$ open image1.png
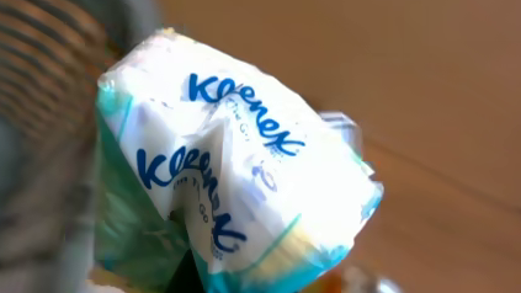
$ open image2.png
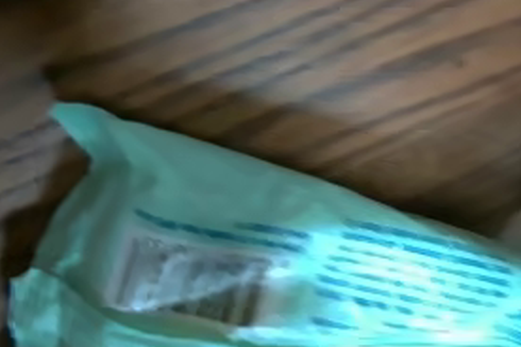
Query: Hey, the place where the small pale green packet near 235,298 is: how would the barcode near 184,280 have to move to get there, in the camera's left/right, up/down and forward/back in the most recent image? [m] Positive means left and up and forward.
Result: -0.008, -0.004, 0.005
